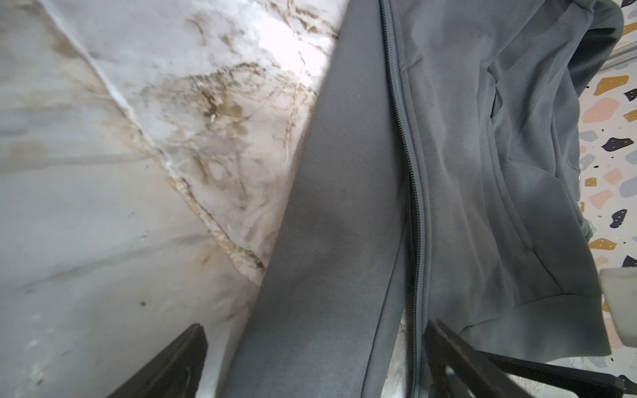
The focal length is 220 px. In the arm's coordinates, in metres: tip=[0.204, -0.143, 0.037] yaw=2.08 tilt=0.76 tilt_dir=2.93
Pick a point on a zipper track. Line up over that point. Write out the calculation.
Zipper track: at (413, 195)
Spot straight below the gripper: (284, 318)
Error right in the picture ≈ 0.095 m
Error up in the picture ≈ 0.065 m
Picture right, in the arm's axes = (cos(yaw), sin(yaw)) = (cos(2.08), sin(2.08)) = (-0.487, 0.873)
Picture up, in the arm's axes = (-sin(yaw), cos(yaw)) = (-0.873, -0.487)
Move = error right × picture right + error up × picture up = 0.095 × (-0.487, 0.873) + 0.065 × (-0.873, -0.487) = (-0.103, 0.051) m
Goal = tip + move = (0.204, -0.143) + (-0.103, 0.051) = (0.101, -0.092) m
Distance to move = √((-0.103)² + 0.051²) = 0.115 m
Lined up already (within 0.02 m)? 0.115 ≥ 0.02, so no
